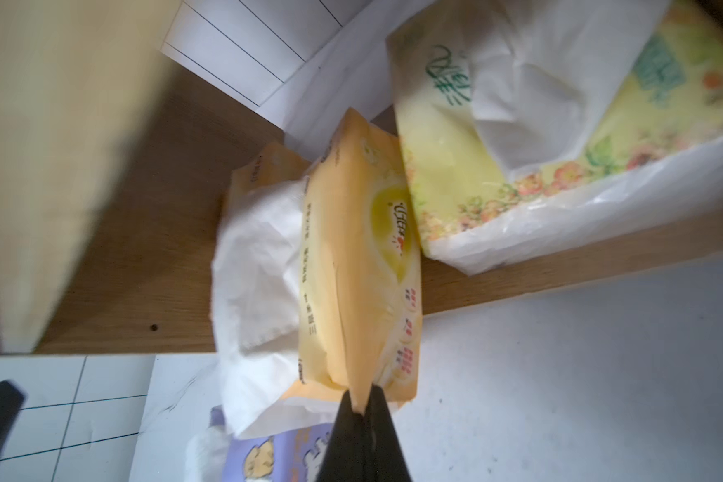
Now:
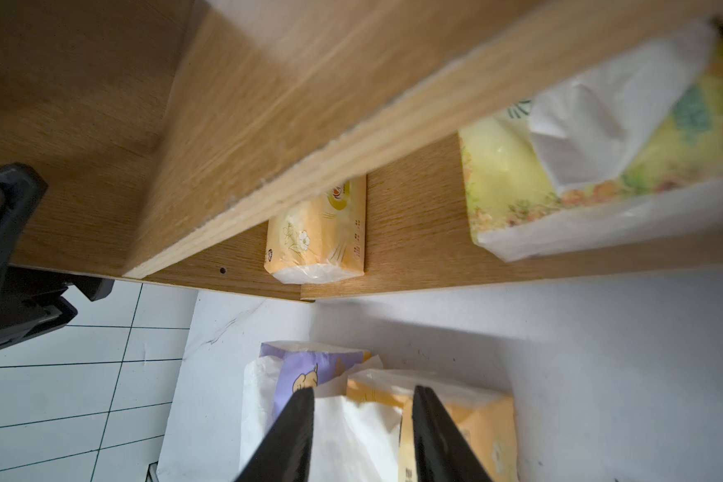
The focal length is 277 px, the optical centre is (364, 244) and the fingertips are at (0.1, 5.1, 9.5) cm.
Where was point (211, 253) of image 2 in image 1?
[136, 308]
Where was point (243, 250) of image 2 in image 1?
[182, 300]
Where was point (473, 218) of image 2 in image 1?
[421, 226]
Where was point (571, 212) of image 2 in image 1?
[532, 205]
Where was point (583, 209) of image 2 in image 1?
[545, 199]
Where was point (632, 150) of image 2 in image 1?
[593, 119]
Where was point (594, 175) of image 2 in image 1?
[549, 155]
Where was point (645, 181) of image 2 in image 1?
[613, 157]
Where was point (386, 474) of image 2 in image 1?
out of view
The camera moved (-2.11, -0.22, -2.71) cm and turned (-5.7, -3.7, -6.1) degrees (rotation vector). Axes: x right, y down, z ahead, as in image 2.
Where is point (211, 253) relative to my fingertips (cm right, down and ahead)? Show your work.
Match in image 1: (136, 308)
Lens distortion: small
Corrected for the turn = (136, 308) rotated by (5.7, 3.7, 6.1) degrees = (164, 255)
Shift in x = 164 - 211 = -47 px
Pixels from centre = 164 - 364 = -200 px
Depth = (focal length * move right - pixels from centre * move ahead) / shift = (277 * (-2.11) - (-200) * (-2.71)) / (-47) = (-584.47 - 542) / (-47) = -1126.47 / (-47) = 24.0 cm
Right of the camera = (x - centre x) * depth / focal length = (211 - 364) * 24.0 / 277 = -13.3 cm
Down from the camera = (y - centre y) * depth / focal length = (253 - 244) * 24.0 / 277 = 0.8 cm
From the fingertips = (right, down, depth) - fingertips = (-13.3, 0.8, 24.0) - (0.1, 5.1, 9.5) = (-13.4, -4.3, 14.5) cm
Between the fingers? no
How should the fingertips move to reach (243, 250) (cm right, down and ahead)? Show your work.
Match in image 1: (182, 300)
Lens distortion: small
Corrected for the turn = (182, 300) rotated by (5.7, 3.7, 6.1) degrees = (205, 253)
Shift in x = 205 - 243 = -38 px
Pixels from centre = 205 - 364 = -159 px
Depth = (focal length * move right - pixels from centre * move ahead) / shift = (277 * (-2.11) - (-159) * (-2.71)) / (-38) = (-584.47 - 430.89) / (-38) = -1015.36 / (-38) = 26.7 cm
Right of the camera = (x - centre x) * depth / focal length = (243 - 364) * 26.7 / 277 = -11.7 cm
Down from the camera = (y - centre y) * depth / focal length = (250 - 244) * 26.7 / 277 = 0.6 cm
From the fingertips = (right, down, depth) - fingertips = (-11.7, 0.6, 26.7) - (0.1, 5.1, 9.5) = (-11.8, -4.5, 17.2) cm
Between the fingers? no
